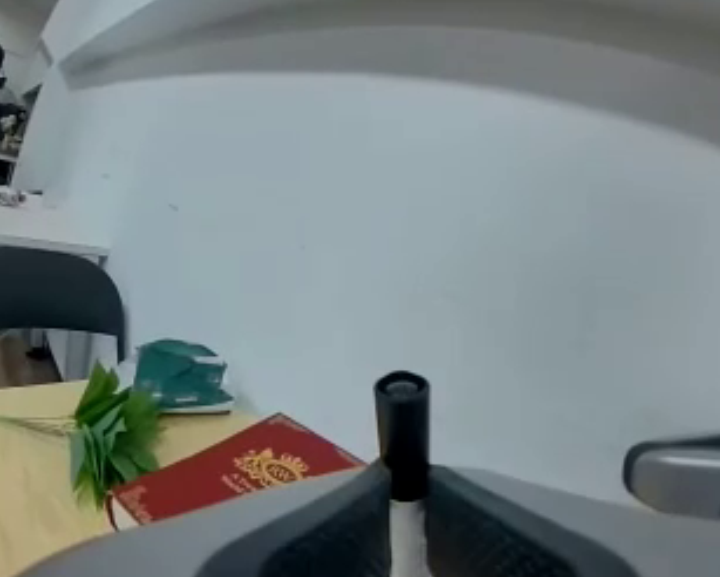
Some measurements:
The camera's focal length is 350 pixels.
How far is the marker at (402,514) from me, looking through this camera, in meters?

0.108 meters.

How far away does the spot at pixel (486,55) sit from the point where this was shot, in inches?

16.4 inches.

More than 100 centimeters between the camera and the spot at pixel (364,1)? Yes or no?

No.

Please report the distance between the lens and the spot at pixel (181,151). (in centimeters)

83.5 centimeters.

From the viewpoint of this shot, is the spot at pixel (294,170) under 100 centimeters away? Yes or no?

Yes.

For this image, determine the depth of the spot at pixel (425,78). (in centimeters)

46.6 centimeters.

